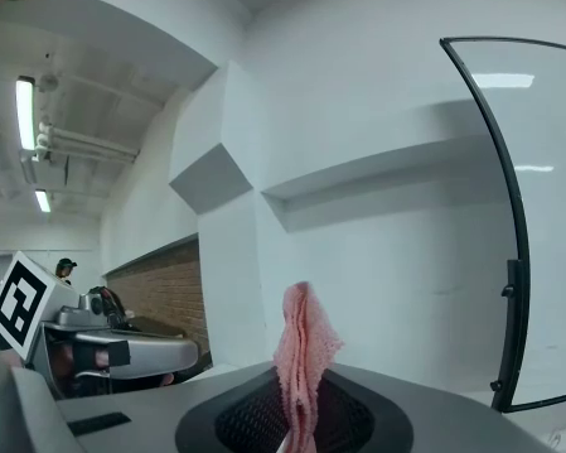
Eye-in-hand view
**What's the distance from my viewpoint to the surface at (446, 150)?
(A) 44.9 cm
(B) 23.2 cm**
A

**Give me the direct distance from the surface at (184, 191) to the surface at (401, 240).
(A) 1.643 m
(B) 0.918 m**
B

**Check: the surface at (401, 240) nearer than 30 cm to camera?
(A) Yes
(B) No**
B

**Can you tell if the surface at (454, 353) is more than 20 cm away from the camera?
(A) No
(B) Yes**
B

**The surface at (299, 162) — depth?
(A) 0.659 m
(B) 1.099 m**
A

